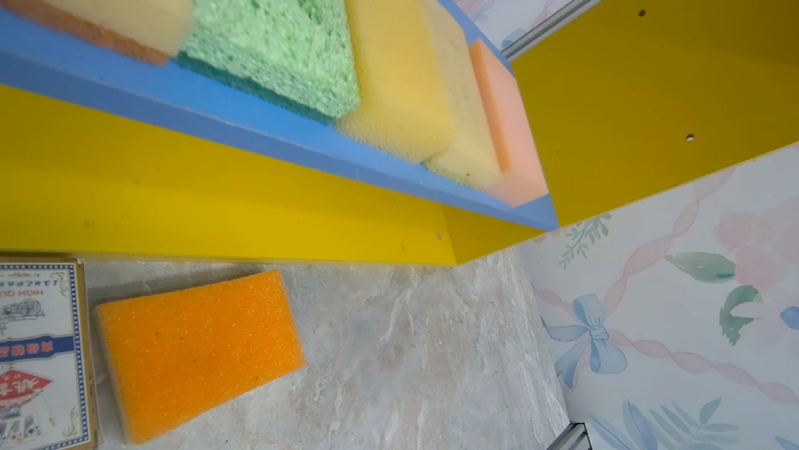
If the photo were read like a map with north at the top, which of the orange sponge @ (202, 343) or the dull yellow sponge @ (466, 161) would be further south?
The orange sponge.
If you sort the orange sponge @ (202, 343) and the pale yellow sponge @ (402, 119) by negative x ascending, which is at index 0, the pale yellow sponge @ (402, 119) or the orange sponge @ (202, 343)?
The pale yellow sponge.
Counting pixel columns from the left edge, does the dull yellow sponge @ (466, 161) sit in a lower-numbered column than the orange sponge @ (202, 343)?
No.
